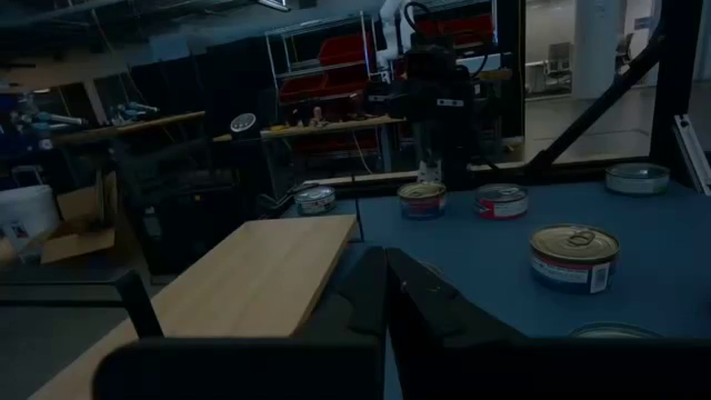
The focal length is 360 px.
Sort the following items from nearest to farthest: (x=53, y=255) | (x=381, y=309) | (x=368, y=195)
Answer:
(x=381, y=309), (x=368, y=195), (x=53, y=255)

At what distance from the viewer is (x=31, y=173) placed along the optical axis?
124.89 inches

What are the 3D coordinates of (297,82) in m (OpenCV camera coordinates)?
(-0.654, -1.301, 3.867)

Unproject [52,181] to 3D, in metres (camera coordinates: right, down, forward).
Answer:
(-2.763, -0.200, 3.222)

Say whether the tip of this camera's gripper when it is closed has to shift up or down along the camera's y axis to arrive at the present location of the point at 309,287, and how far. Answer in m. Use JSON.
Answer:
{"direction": "down", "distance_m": 0.070}

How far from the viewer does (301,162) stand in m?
3.797

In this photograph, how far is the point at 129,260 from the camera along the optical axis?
2738mm

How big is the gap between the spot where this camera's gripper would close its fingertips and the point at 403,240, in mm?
448

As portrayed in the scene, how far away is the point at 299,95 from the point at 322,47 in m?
0.714

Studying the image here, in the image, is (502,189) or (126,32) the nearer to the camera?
(502,189)

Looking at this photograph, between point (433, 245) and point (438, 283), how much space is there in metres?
0.458

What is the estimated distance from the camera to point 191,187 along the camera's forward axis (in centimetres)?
247.1

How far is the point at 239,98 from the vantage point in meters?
3.889

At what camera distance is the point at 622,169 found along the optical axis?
610 mm

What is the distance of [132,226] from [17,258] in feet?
4.516

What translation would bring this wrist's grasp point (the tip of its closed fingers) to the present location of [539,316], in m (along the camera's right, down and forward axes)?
(0.168, 0.091, 0.241)

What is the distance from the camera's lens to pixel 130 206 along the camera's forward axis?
98.13 inches

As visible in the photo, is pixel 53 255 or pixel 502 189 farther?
pixel 53 255

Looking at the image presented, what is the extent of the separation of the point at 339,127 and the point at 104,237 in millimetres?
1987

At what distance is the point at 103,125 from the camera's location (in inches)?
134.25

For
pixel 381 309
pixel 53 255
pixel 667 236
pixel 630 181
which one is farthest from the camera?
pixel 53 255

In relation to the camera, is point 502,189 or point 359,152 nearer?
point 502,189

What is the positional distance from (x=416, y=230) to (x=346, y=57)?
3599 mm

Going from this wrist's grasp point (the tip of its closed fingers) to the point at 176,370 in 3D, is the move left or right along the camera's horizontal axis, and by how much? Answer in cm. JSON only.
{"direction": "left", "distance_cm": 2.8}

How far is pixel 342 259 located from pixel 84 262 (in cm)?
301.1

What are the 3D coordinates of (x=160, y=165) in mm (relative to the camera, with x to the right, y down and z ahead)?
(-1808, -355, 3276)

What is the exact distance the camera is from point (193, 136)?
382.6 cm
